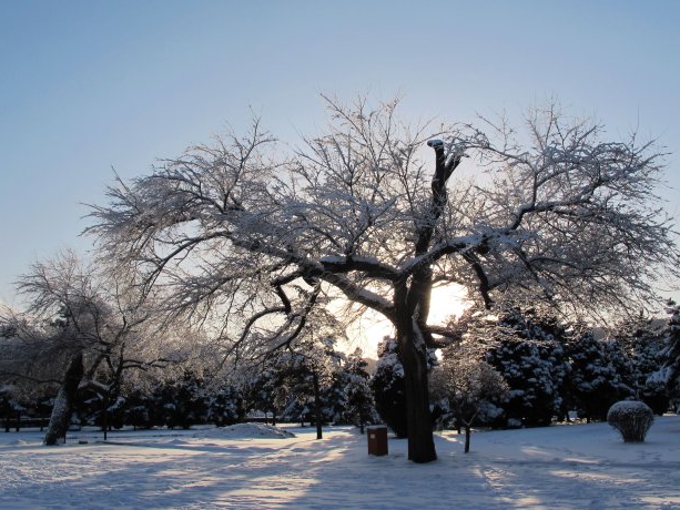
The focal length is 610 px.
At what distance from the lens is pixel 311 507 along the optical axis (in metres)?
8.53

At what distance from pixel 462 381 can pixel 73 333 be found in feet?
56.2

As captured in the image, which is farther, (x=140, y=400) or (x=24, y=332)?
(x=140, y=400)

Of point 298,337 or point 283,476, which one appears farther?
point 298,337

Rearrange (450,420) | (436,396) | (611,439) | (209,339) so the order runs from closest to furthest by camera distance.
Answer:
(209,339), (611,439), (436,396), (450,420)

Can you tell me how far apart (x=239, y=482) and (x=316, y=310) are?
628cm

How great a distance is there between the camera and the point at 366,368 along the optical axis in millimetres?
53866

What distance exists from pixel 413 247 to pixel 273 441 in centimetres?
1785

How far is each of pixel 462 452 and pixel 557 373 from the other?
24.3 m

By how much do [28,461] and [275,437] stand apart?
21.8m

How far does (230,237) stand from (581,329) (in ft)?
34.4

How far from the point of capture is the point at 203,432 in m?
34.9

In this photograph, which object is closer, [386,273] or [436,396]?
[386,273]

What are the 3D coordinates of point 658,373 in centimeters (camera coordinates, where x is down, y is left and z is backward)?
(523, -1410, -2701)

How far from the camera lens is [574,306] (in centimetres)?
1590

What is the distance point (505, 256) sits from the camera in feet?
46.6

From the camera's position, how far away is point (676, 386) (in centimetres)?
2634

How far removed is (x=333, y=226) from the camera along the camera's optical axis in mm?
13907

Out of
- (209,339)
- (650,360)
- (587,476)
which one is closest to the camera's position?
(587,476)

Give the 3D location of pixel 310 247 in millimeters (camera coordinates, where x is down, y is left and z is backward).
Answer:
(-173, 714, -14582)

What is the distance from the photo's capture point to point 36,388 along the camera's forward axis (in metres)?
29.8

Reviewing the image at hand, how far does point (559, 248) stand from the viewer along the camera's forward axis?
1374cm

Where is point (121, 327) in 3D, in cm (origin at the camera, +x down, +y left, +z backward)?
(333, 1003, -2811)
